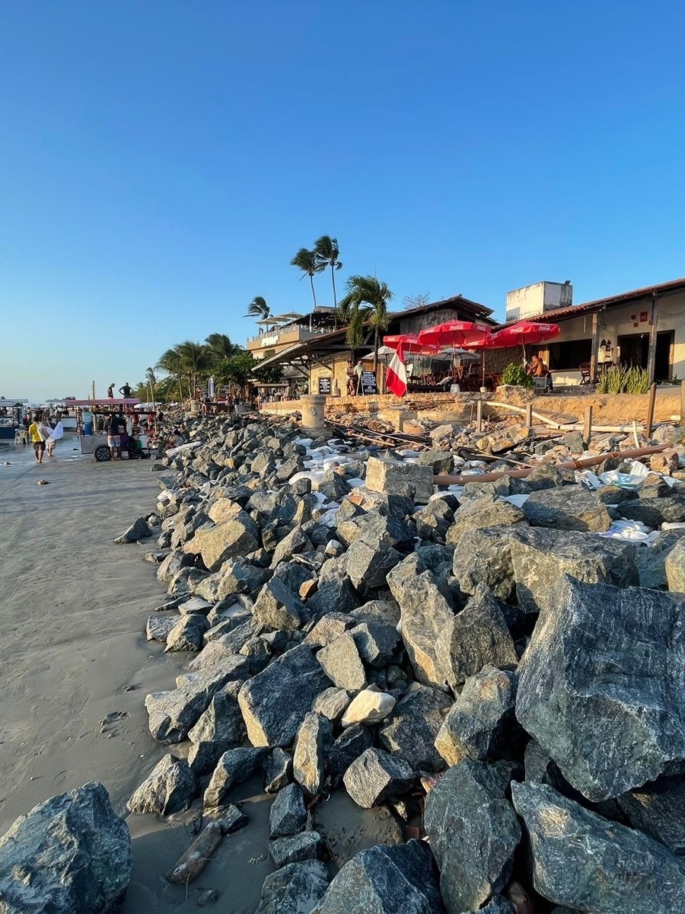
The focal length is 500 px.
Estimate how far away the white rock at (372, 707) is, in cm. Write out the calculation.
Edges: (346, 709), (393, 709)
Real size ≈ 26.6 cm
Apparent size = 393 − 346 = 47 px
Distance from the camera = focal length × real size / apparent size = 500 × 26.6 / 47 = 283.0 cm
